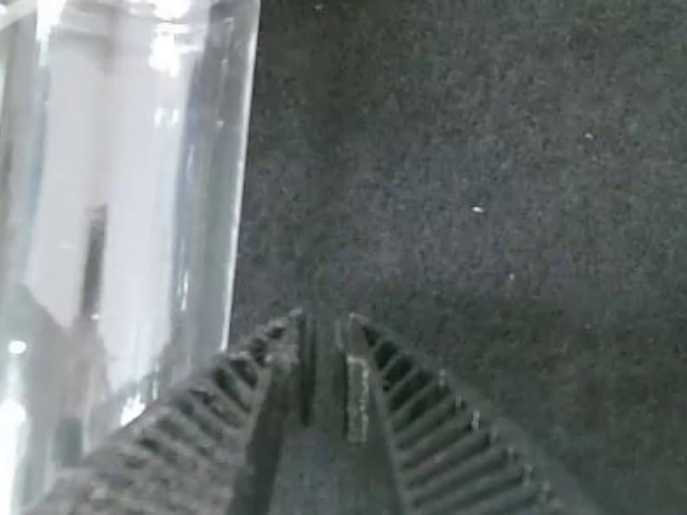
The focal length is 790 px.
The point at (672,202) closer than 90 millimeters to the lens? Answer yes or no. no
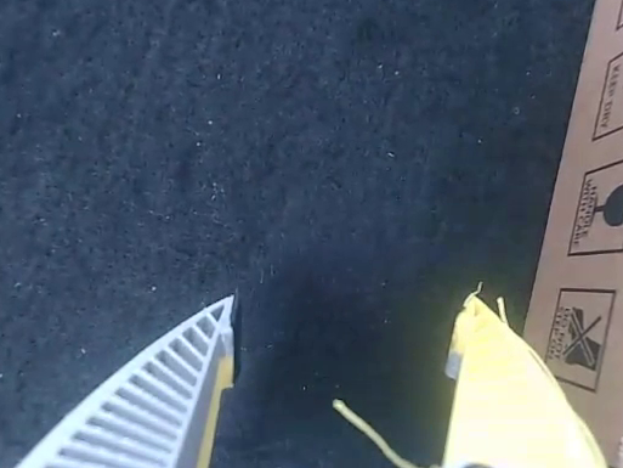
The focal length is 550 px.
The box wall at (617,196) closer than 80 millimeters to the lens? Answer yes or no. no
